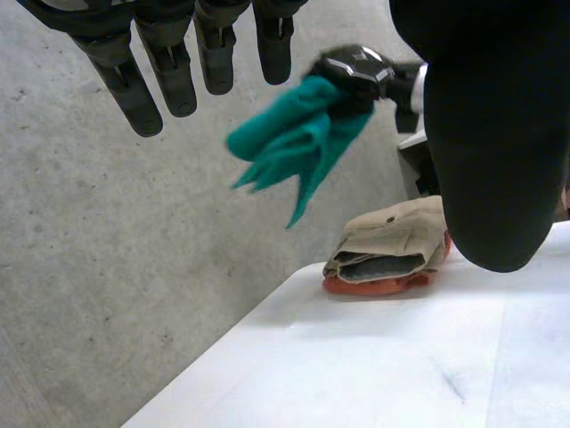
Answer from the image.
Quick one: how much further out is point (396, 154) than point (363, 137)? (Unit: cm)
22.3 centimeters
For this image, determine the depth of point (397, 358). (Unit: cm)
45.0 centimeters
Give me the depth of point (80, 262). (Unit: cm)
59.4 centimeters
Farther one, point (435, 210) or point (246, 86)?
point (246, 86)
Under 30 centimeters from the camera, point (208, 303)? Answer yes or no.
no
